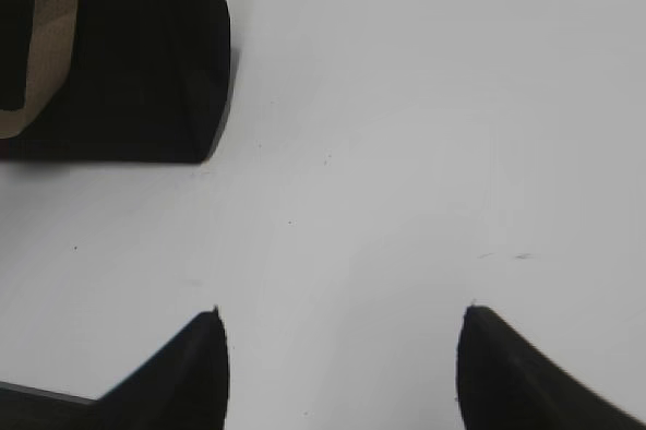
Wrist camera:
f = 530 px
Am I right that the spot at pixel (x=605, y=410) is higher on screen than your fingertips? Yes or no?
No.
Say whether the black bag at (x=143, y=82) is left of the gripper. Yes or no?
Yes.
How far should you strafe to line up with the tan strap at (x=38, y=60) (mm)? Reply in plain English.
The horizontal offset in the image from the tool tip to the tan strap at (x=38, y=60) is 191 mm to the left.
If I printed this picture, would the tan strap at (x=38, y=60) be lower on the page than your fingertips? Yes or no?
No.
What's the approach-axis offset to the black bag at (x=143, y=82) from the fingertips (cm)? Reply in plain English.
For the fingertips to be even with the black bag at (x=143, y=82), the arm must advance 29.0 cm.
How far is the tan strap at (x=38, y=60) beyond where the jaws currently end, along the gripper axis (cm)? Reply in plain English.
Only counting the approach direction, the tan strap at (x=38, y=60) is forward of the fingertip plane by 26.7 cm.
